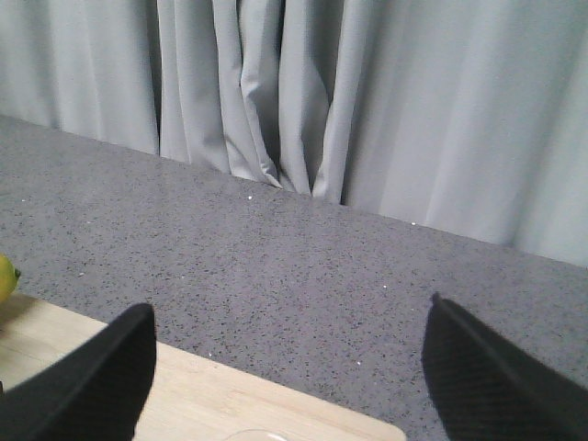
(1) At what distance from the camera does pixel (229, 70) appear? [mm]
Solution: Pixel (229, 70) sits about 560 mm away.
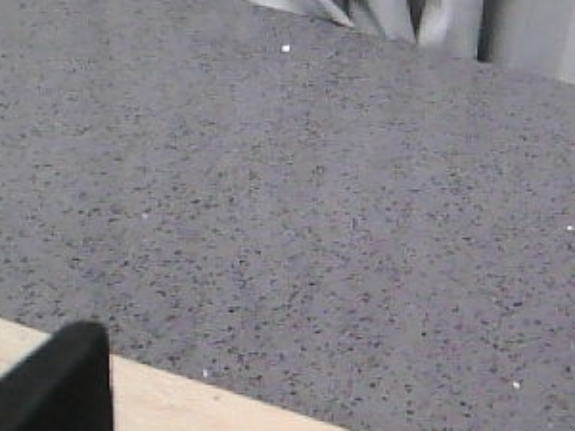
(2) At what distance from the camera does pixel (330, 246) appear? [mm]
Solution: Pixel (330, 246) sits about 432 mm away.
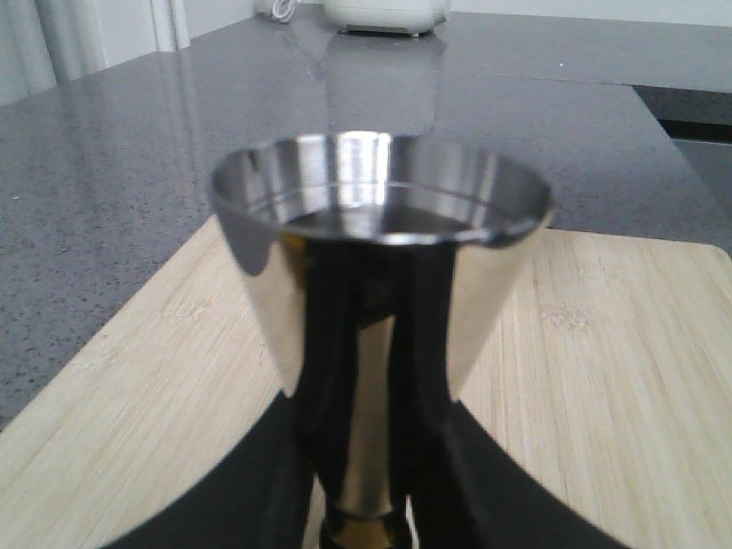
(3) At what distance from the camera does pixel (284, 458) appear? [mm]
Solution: Pixel (284, 458) sits about 77 mm away.
